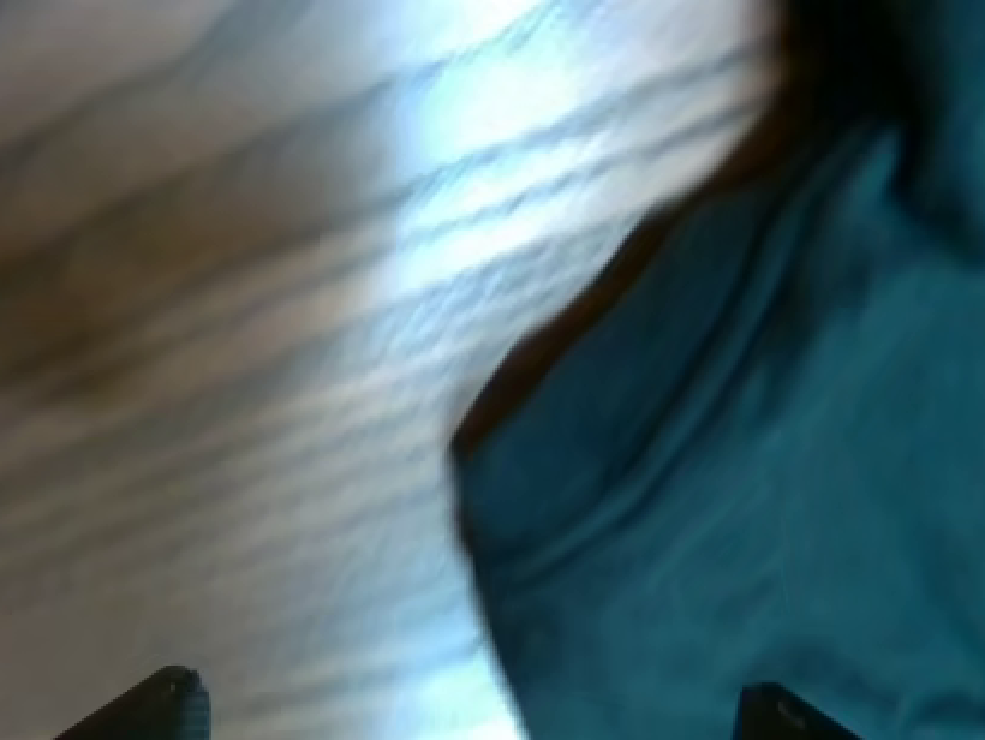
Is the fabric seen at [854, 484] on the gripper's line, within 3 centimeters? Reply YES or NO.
NO
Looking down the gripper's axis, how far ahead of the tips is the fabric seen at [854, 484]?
7.0 centimeters
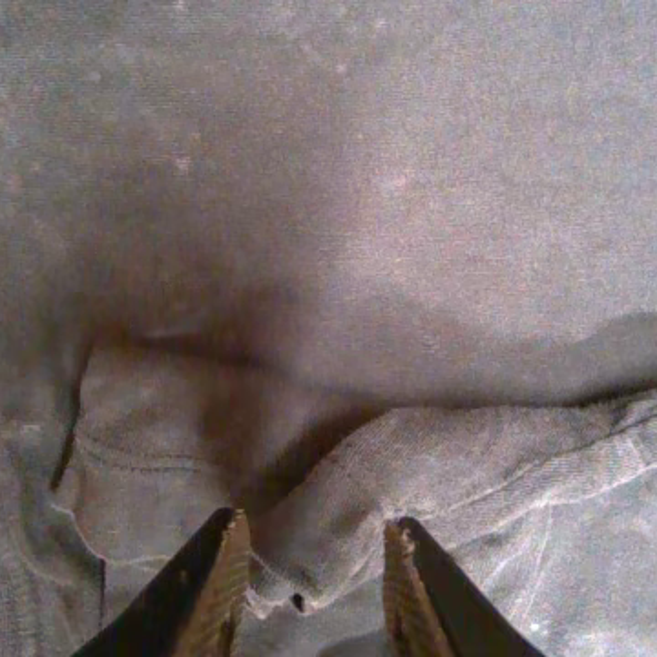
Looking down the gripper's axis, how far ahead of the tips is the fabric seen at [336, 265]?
6.4 centimeters
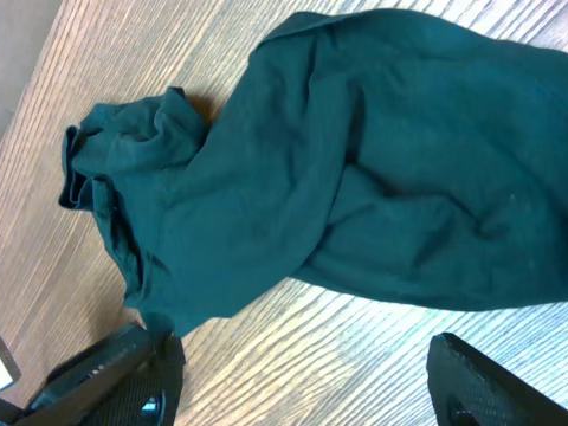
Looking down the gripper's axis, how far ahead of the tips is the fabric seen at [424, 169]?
17.0 centimeters
